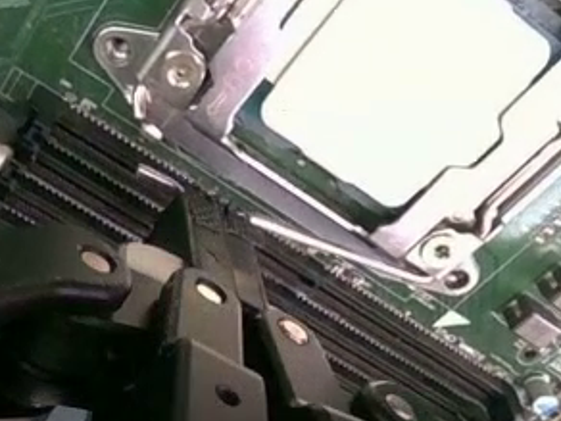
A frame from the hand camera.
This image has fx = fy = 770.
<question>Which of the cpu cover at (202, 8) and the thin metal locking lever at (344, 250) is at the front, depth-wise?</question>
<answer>cpu cover</answer>
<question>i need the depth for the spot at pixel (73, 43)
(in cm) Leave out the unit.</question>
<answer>15.2</answer>
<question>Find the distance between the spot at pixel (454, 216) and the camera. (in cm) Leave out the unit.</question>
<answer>17.5</answer>
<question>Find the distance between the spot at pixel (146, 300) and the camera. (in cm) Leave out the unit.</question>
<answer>11.6</answer>
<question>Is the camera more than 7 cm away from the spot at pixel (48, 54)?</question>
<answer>Yes.</answer>
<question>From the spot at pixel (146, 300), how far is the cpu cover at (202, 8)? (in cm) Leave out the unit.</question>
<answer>5.9</answer>
